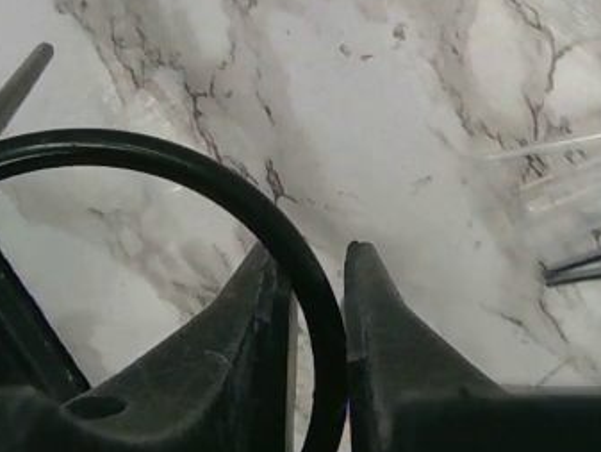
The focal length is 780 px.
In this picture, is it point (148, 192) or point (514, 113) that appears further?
point (148, 192)

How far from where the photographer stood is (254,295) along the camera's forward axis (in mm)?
113

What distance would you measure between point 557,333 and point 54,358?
0.184 meters

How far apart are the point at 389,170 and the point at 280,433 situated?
166 millimetres

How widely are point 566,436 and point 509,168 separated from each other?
246mm

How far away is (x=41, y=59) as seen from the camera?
289 mm

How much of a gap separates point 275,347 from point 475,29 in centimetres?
19.0

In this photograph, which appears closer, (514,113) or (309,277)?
(309,277)

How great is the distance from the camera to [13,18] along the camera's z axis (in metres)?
0.290

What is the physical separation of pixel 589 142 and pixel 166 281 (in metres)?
0.160

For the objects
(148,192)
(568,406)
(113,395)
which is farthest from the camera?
(148,192)

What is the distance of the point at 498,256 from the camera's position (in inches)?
10.77

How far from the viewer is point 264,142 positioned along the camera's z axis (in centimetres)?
28.1

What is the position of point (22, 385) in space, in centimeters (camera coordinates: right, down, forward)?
(-10.2, 5.8, 29.7)

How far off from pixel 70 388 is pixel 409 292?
0.429 feet

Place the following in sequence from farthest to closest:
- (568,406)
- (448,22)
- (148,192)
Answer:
(148,192)
(448,22)
(568,406)

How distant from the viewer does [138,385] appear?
0.084 m

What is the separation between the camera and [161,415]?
0.072m

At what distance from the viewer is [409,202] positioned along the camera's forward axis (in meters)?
0.276

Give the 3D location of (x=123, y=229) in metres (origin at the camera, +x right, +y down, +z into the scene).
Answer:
(-0.065, 0.001, 0.292)

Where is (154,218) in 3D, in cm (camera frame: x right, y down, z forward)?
(-5.3, -0.3, 29.0)

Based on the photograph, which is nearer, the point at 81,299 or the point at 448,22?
the point at 448,22

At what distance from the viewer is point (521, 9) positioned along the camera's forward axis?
0.263 meters
